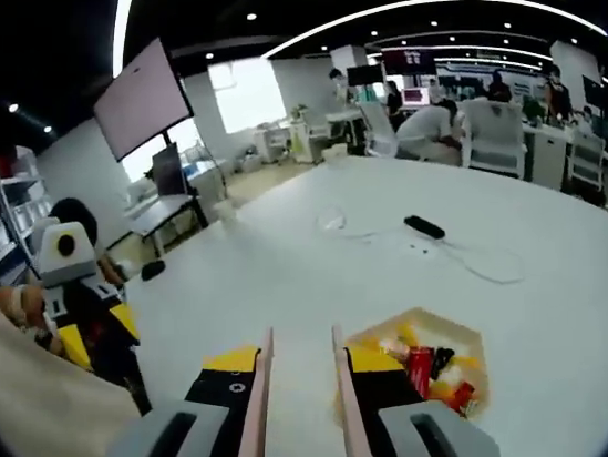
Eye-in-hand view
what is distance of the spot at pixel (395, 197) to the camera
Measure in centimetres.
about 68.8 cm
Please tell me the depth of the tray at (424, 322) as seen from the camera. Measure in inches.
about 11.6 in
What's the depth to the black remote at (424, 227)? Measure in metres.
about 0.498 m
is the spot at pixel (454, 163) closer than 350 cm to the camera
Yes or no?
yes
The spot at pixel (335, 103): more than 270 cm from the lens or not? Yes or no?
yes
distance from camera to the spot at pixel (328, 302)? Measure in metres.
about 0.410 m
